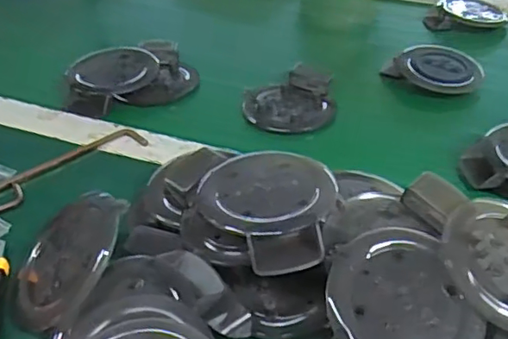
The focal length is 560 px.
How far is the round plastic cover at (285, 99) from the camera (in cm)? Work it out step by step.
Endpoints: (242, 105), (336, 106)
Physical size ≈ 9.3 cm
Apparent size = √((336 - 242)² + (106 - 105)²) = 94 px
Depth = focal length × physical size / apparent size = 560 × 9.3 / 94 = 55.4 cm
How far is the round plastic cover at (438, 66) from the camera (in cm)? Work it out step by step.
Endpoints: (395, 55), (481, 82)
Physical size ≈ 9.7 cm
Apparent size = √((481 - 395)² + (82 - 55)²) = 90 px
Depth = focal length × physical size / apparent size = 560 × 9.7 / 90 = 60.4 cm
